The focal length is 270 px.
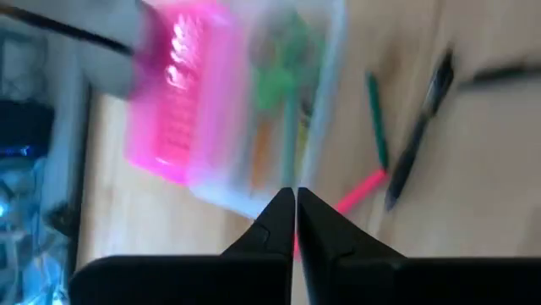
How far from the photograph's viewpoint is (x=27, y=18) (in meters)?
0.318

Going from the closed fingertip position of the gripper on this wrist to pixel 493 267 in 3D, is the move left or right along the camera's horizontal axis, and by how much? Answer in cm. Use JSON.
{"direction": "right", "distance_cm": 1.8}

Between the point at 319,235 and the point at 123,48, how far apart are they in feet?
1.481

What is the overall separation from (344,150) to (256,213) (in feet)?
0.367

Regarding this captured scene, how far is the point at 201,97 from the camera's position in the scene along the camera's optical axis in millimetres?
358

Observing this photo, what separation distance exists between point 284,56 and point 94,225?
1.507 ft

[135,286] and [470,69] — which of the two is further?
[470,69]

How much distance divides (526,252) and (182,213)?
356 mm

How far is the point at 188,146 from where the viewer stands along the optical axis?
368mm

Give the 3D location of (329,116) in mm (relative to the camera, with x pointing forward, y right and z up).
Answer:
(270, 56, 38)

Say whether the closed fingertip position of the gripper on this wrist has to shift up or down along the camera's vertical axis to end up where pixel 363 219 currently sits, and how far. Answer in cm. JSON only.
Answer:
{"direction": "down", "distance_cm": 4.0}

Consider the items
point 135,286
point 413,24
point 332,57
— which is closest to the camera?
point 135,286

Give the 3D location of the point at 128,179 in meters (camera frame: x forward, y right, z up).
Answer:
(0.443, -0.235, -0.039)

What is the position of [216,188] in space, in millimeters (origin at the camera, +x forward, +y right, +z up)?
(323, -66, -39)

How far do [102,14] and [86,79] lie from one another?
11.7 cm

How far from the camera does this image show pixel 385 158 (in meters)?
0.241

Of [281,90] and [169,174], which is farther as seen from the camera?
[169,174]

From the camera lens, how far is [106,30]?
1.421 ft

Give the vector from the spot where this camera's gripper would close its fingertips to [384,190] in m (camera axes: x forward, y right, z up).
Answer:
(0.132, 0.089, -0.012)

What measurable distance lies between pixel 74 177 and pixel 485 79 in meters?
0.613

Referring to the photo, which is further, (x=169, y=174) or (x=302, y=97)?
(x=169, y=174)

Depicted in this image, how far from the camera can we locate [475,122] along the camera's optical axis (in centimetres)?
20.9

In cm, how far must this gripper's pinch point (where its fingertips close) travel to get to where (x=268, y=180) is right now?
19.5

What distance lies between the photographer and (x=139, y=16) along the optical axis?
1.280 feet

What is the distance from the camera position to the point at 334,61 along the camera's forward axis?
0.267 meters

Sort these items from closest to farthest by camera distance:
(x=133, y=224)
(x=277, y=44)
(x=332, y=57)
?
(x=332, y=57) < (x=277, y=44) < (x=133, y=224)

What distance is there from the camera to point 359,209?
9.97 inches
